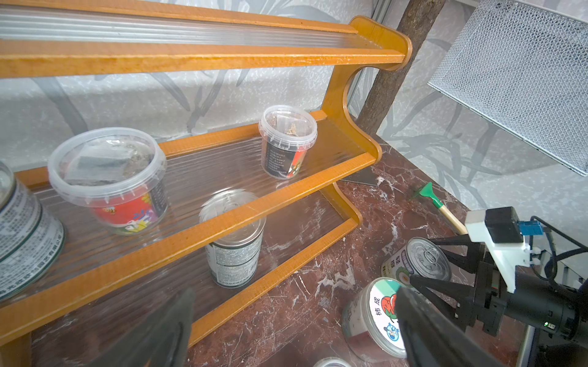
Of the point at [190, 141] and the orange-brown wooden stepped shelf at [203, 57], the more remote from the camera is the point at [190, 141].
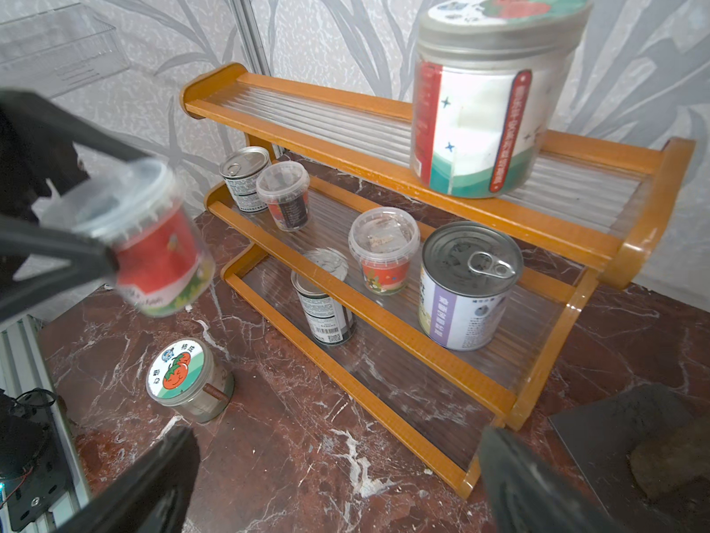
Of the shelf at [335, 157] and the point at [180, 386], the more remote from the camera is the point at [180, 386].
